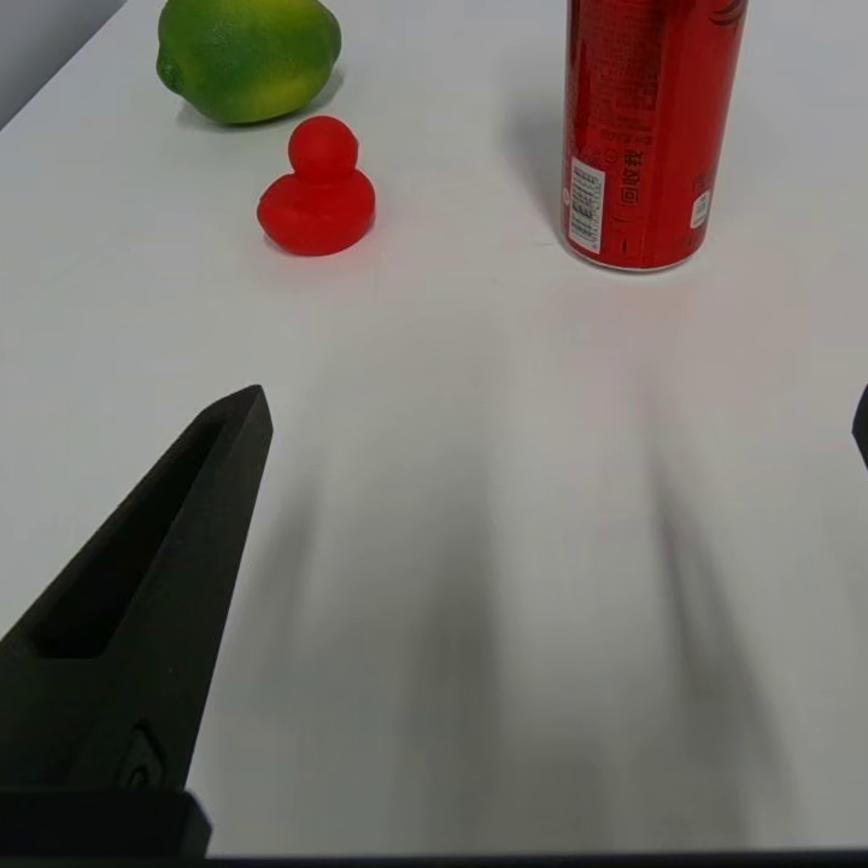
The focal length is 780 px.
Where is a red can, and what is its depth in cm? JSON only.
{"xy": [650, 46], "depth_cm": 23.6}
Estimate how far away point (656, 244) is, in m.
0.29
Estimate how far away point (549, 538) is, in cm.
21.6
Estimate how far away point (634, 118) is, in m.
0.25
